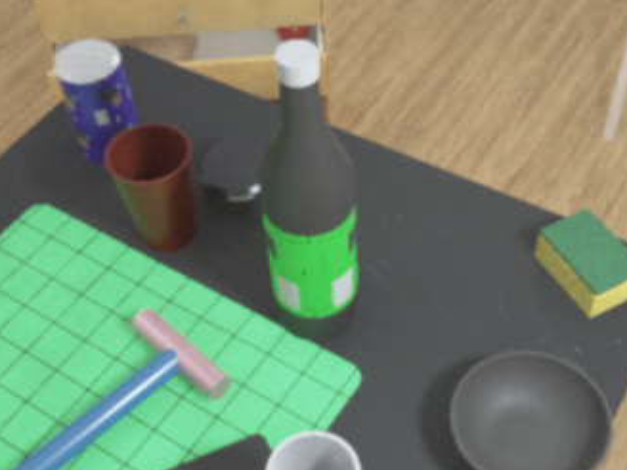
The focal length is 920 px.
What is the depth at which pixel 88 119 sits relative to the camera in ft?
3.149

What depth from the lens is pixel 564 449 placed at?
761mm

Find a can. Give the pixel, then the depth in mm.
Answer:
(94, 94), 936 mm

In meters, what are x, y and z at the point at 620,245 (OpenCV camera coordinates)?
(0.287, 0.010, 0.857)

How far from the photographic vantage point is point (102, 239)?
37.22 inches

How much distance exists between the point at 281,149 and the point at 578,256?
1.056 feet

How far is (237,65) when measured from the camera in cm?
187.4

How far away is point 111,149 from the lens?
873 millimetres

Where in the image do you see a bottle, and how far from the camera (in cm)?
(308, 207), 71.0 cm

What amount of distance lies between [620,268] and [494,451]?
21.4cm

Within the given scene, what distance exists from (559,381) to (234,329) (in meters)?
0.301

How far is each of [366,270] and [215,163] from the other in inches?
7.72

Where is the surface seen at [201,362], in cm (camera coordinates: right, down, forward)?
(-9.9, 11.3, 81.1)

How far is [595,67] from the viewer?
231.5 centimetres

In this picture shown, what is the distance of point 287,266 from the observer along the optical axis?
77.3cm

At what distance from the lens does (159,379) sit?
0.809 meters
